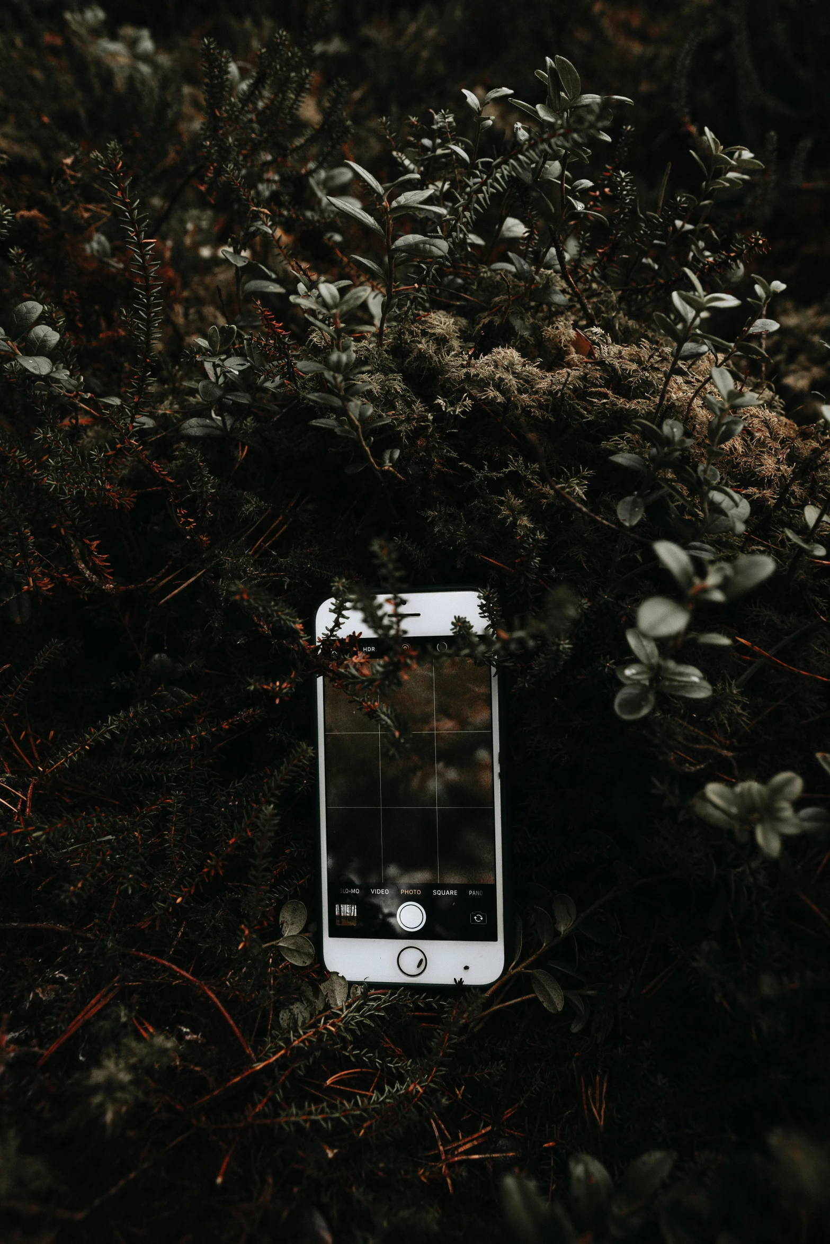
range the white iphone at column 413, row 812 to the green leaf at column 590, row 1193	126 mm.
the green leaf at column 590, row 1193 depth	207 mm.
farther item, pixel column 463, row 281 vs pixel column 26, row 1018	Pixel column 463, row 281.
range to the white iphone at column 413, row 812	295 mm.
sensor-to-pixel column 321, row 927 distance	293 mm.
